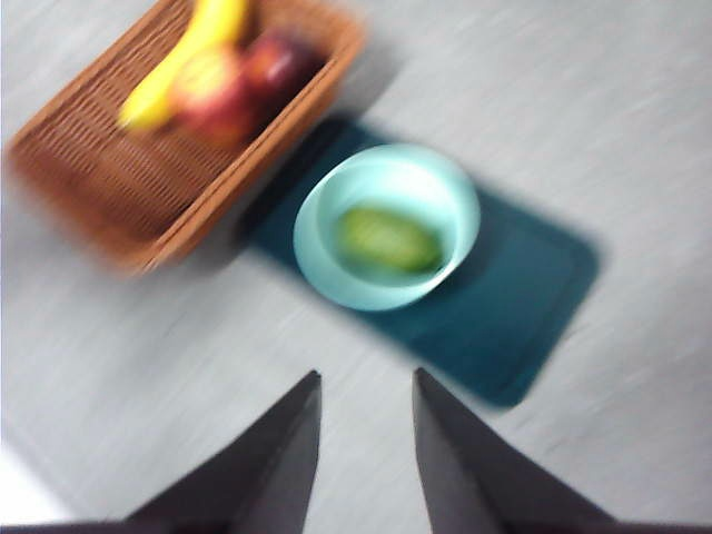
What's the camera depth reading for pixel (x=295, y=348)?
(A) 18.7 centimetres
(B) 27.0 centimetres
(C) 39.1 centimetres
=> (C) 39.1 centimetres
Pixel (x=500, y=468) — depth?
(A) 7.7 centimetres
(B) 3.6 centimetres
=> (A) 7.7 centimetres
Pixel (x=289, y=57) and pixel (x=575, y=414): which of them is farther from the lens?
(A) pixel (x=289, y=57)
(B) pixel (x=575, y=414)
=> (A) pixel (x=289, y=57)
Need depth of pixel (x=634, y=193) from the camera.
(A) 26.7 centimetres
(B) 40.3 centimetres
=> (B) 40.3 centimetres
